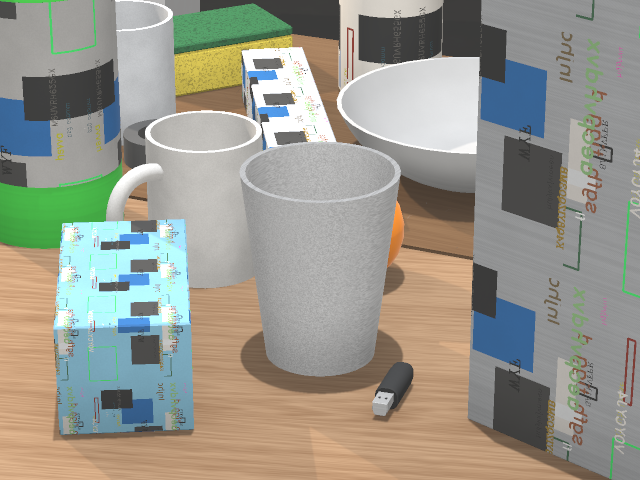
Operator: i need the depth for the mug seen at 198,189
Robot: 116.7 cm
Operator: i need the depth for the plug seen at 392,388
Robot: 105.5 cm
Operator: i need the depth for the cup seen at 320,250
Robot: 105.2 cm
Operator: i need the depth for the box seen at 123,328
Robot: 101.3 cm
